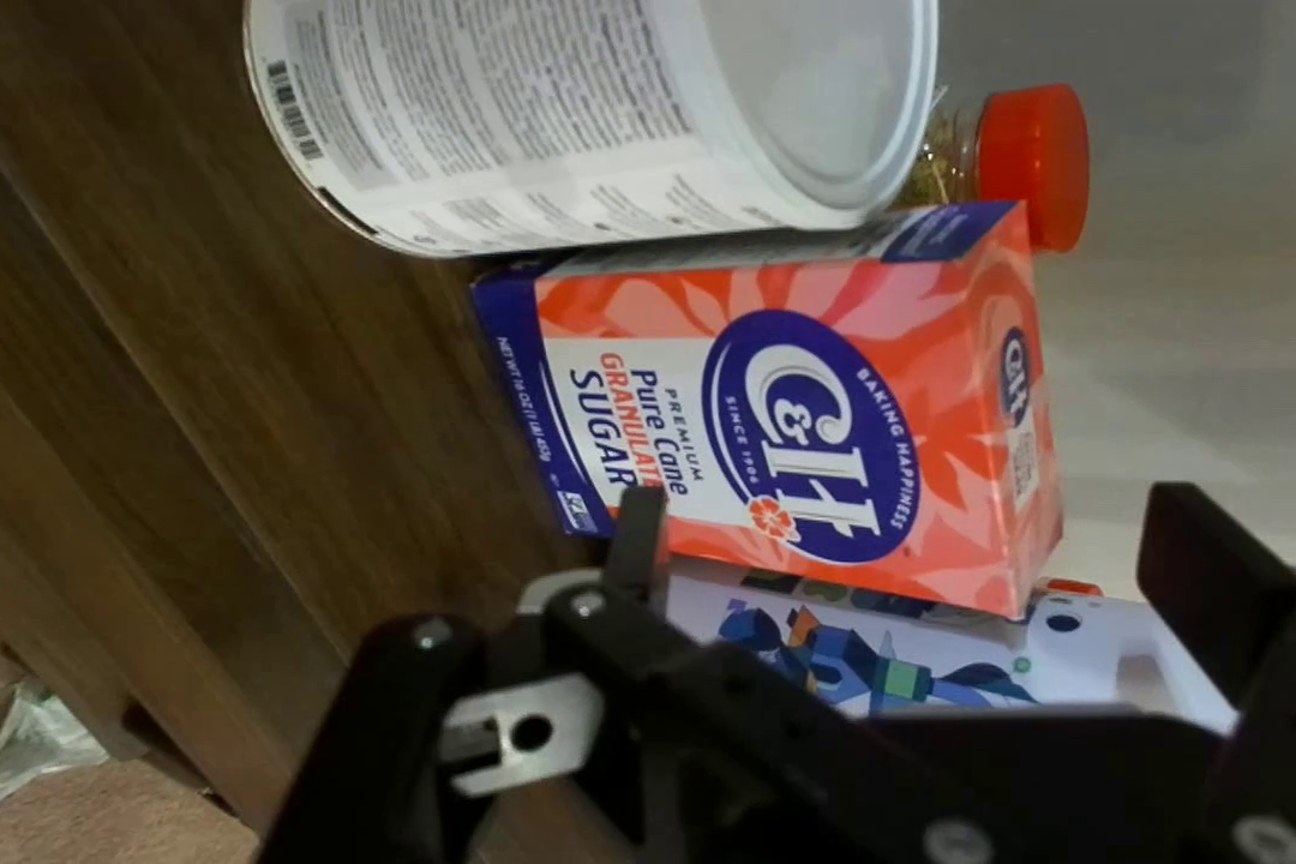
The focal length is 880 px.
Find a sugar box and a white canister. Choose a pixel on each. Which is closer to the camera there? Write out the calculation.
Sugar box: at (801, 420), depth ≈ 22.6 cm
White canister: at (539, 108), depth ≈ 17.5 cm
Comparison: 17.5 < 22.6
Closer: white canister
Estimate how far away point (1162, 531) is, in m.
0.155
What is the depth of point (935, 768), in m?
0.086
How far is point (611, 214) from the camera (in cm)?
19.9
